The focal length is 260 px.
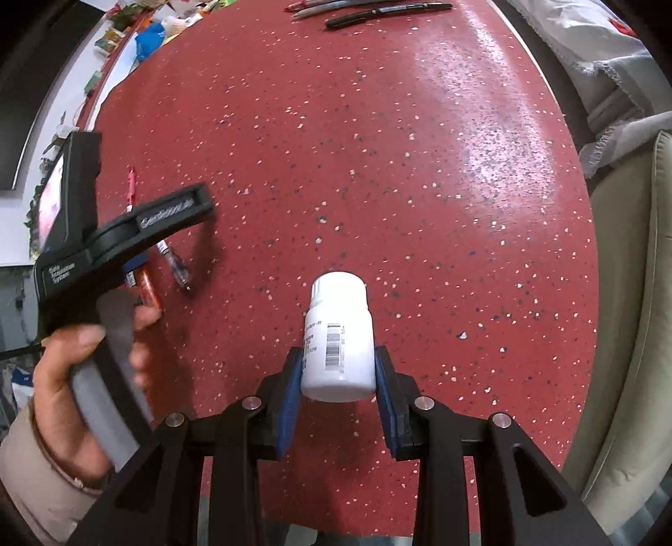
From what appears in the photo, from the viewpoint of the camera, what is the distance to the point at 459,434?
0.201 ft

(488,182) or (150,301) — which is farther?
(150,301)

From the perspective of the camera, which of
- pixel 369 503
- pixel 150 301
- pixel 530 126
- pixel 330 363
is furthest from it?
pixel 150 301

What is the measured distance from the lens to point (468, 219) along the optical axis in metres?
0.154

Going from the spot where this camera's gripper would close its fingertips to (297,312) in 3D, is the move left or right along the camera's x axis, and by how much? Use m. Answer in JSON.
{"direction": "left", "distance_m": 0.031}

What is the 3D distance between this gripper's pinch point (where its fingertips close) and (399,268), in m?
0.074

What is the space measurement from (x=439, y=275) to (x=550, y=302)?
9.0 cm

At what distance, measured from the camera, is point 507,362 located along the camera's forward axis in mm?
151

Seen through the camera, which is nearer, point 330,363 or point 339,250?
point 330,363

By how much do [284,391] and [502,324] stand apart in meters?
0.148

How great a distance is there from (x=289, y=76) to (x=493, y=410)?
13.07 inches

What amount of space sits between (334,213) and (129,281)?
9.81 inches

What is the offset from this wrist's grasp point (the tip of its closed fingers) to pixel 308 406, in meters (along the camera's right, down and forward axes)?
(-0.026, 0.058, 0.063)

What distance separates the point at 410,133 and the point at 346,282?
123 mm

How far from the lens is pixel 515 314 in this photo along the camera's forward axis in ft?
0.488

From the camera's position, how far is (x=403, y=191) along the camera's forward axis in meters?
0.164

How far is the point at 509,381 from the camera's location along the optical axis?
0.496ft

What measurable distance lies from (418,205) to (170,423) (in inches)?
6.97

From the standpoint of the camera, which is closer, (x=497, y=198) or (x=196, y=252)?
(x=497, y=198)

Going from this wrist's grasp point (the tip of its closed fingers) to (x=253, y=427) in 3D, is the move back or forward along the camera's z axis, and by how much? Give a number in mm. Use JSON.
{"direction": "back", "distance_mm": 59}

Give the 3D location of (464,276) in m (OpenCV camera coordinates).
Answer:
(0.083, -0.008, 0.157)

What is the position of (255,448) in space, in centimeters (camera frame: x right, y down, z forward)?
(-2.5, 4.7, 6.4)

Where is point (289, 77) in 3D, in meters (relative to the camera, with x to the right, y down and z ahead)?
(-0.046, -0.195, 0.178)

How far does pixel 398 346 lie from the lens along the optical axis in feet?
0.562

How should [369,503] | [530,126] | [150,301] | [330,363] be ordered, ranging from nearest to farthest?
[330,363] → [530,126] → [369,503] → [150,301]

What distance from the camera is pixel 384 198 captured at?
16.8 cm

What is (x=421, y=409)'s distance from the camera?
0.245 ft
